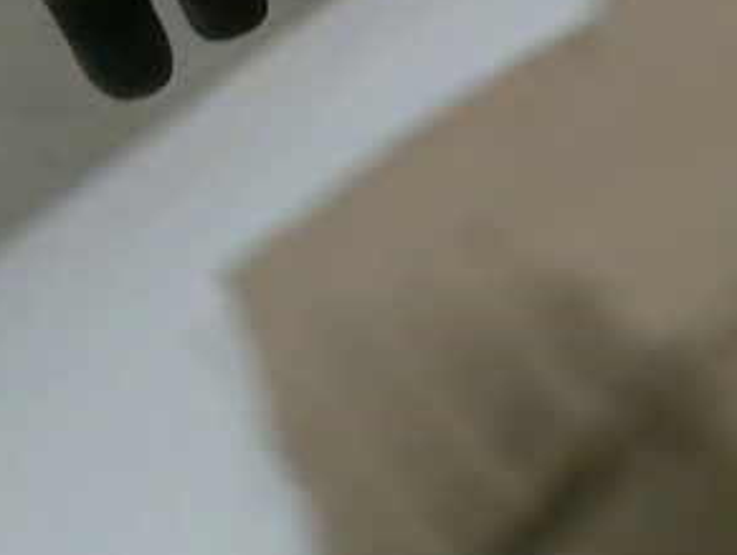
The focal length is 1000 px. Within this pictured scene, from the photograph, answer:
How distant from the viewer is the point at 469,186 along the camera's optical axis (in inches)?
16.44

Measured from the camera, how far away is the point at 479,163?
1.392 feet

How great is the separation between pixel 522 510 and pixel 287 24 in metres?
0.55

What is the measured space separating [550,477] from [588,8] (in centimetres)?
27.6

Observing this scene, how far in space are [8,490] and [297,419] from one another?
0.526 feet

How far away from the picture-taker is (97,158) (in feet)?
2.46

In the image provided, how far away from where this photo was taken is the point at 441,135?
1.523 feet

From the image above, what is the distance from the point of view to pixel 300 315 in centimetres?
41.9

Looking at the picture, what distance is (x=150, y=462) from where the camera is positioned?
0.40 m

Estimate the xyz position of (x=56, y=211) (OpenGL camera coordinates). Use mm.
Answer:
(-219, 47, -730)

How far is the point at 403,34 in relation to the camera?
59.8cm

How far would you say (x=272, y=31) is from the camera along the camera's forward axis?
0.75 metres

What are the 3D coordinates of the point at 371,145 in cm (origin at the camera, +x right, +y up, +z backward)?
(0.2, 6.6, -50.1)

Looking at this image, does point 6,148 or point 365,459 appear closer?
point 365,459

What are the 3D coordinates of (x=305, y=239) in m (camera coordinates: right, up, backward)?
(-0.028, 0.018, -0.465)

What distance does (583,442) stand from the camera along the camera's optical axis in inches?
11.18

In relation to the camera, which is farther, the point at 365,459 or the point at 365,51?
the point at 365,51

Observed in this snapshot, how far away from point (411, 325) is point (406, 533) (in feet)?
0.30

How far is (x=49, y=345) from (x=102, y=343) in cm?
5.4

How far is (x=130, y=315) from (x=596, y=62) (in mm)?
262
